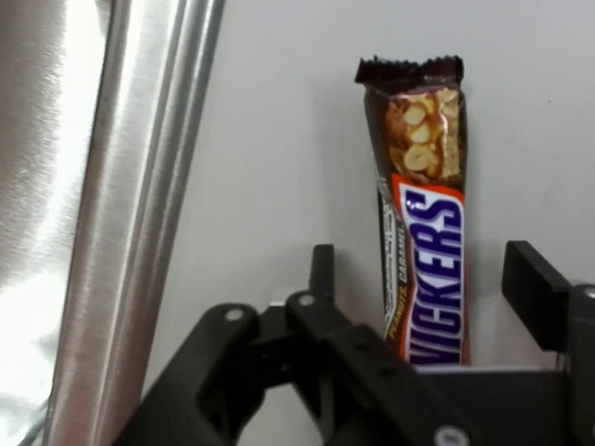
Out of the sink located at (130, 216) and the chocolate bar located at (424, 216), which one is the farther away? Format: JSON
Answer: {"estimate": "sink"}
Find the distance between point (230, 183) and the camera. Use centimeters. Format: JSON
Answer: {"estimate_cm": 17.0}
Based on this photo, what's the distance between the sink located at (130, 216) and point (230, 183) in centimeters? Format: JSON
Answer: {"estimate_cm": 3.9}
